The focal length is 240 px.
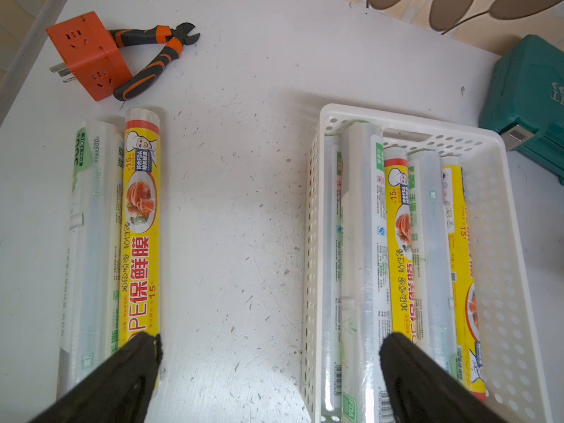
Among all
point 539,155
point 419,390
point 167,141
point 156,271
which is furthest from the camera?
point 539,155

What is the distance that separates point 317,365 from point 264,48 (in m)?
0.422

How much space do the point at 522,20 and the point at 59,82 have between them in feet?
2.515

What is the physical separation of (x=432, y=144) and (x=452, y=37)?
293 millimetres

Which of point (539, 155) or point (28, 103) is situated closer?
point (28, 103)

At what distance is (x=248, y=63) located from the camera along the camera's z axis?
1.223 ft

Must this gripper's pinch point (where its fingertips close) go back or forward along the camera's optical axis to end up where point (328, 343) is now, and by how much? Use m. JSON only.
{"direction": "forward", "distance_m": 0.166}

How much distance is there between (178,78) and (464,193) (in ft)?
1.474

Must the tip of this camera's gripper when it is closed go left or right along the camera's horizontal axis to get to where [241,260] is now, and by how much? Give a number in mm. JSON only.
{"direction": "left", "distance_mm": 49}

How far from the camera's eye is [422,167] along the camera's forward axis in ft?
1.125

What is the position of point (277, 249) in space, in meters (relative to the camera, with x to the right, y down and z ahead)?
(-0.007, 0.048, 0.319)

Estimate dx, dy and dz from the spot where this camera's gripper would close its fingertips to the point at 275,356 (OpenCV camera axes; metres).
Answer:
(-0.004, 0.117, 0.196)

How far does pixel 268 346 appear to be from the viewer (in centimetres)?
29.2

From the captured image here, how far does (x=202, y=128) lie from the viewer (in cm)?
33.4

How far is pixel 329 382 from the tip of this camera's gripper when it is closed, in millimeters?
206

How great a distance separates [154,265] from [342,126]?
27.3cm

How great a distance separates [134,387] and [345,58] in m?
0.478

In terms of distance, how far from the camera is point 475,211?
34.7 centimetres

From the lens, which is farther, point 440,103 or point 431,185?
point 440,103

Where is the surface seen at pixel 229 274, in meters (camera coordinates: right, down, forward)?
(-0.068, 0.075, 0.300)

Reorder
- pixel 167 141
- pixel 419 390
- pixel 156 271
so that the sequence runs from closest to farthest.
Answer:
pixel 419 390, pixel 156 271, pixel 167 141

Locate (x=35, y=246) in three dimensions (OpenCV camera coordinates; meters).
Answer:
(-0.290, 0.039, 0.263)

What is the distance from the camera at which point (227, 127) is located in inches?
13.46

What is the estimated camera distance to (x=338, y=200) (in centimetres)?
28.8

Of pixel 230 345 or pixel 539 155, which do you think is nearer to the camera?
pixel 230 345

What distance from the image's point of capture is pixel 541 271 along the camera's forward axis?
0.393 meters

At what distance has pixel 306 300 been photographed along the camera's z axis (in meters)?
0.295
